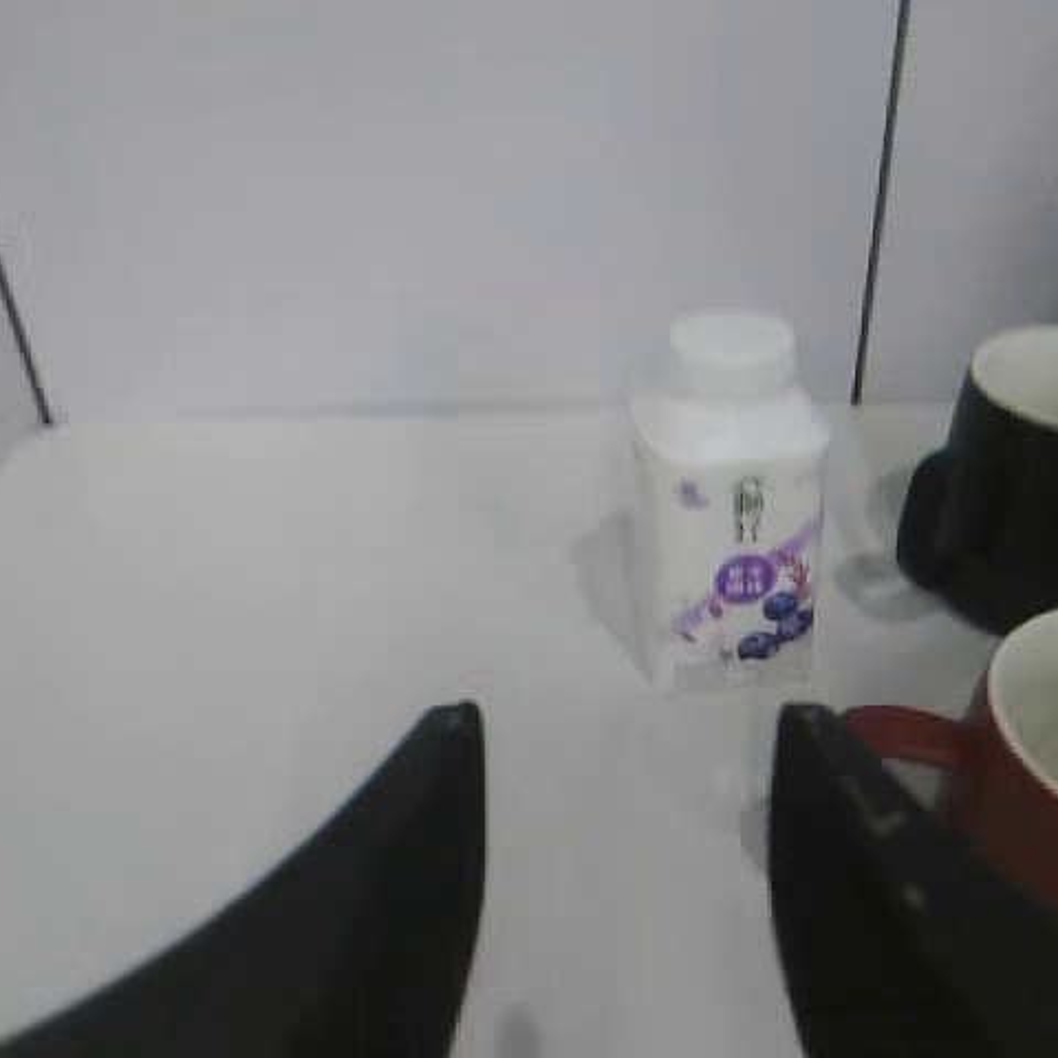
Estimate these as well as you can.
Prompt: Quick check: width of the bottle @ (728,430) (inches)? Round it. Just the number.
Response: 2

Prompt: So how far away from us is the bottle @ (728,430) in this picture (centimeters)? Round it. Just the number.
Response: 32

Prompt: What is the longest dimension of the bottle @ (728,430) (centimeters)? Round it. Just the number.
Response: 12

